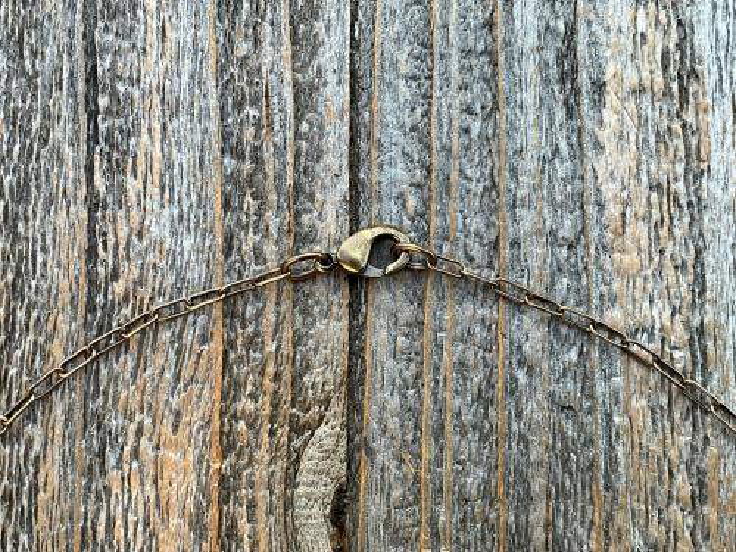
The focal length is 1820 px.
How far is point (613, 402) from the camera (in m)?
0.283
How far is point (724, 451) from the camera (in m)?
0.282
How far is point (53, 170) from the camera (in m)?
0.282
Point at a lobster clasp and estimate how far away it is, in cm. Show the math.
Location: (364, 248)
Edges: (337, 259), (409, 242)
Apparent size = sqrt((409 - 337)^2 + (259 - 242)^2) = 74 px
Physical size: about 1.1 cm
Depth = focal length * physical size / apparent size = 1820 * 1.1 / 74 = 27.1 cm
